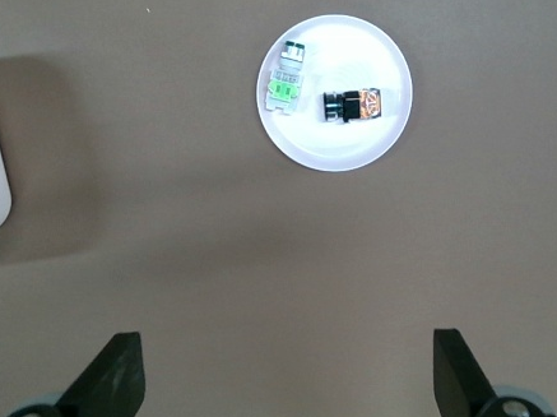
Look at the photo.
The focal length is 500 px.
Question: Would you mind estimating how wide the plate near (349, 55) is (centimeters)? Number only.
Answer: 18.6

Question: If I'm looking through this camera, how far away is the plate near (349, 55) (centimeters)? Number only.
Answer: 59.4

